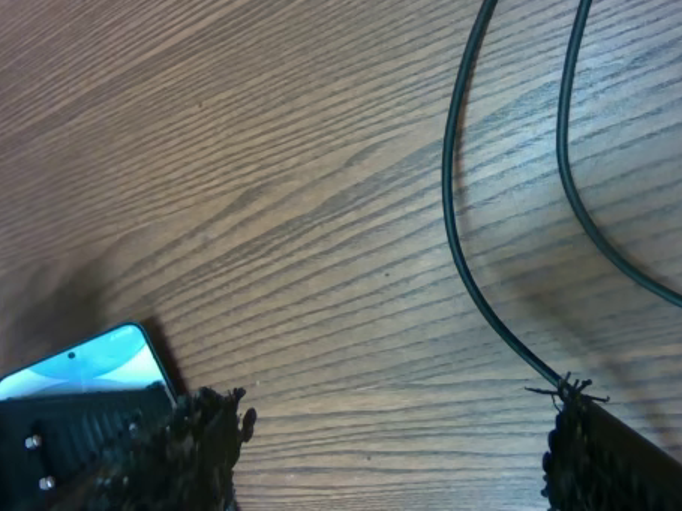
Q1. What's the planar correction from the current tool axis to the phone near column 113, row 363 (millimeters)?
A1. Left: 179 millimeters, down: 123 millimeters.

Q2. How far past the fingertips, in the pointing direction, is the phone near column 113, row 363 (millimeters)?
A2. 167 millimeters.

